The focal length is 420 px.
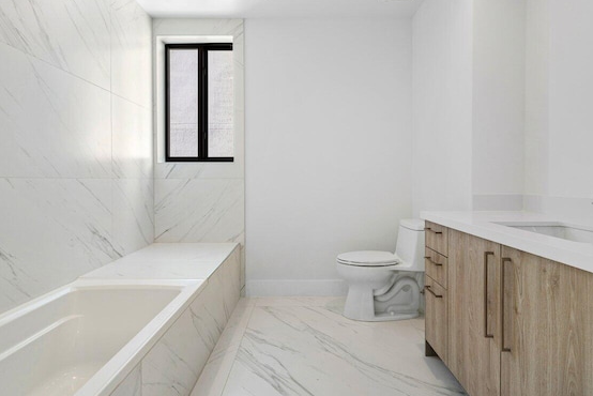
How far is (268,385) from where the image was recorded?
205 cm

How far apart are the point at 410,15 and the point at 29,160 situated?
9.45 feet

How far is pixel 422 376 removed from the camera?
211cm

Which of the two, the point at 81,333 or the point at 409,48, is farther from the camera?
the point at 409,48

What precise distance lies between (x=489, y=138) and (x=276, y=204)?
70.2 inches

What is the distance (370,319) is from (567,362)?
1.94 meters

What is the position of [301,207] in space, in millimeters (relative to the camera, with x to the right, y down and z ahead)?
(42, 74, 3501)

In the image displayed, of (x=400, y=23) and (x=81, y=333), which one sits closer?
(x=81, y=333)

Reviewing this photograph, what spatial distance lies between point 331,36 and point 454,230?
7.29ft

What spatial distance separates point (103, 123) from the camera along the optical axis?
8.59 ft

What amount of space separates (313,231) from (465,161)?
1.49m

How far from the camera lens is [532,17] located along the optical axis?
7.22 ft

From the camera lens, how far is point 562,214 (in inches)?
76.1

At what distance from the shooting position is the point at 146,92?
11.1ft

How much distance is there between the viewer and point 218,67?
12.1ft

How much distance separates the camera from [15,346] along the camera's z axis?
1680mm

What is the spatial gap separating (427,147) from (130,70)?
2220mm

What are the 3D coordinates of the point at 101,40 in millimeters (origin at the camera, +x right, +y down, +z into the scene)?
(-1190, -964, 2585)

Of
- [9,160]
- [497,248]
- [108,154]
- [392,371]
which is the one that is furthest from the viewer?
[108,154]

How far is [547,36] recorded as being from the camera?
208cm

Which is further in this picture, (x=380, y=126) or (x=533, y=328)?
(x=380, y=126)

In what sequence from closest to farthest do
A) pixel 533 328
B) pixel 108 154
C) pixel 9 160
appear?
pixel 533 328 → pixel 9 160 → pixel 108 154

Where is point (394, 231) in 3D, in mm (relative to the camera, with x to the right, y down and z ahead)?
(812, 278, 3484)
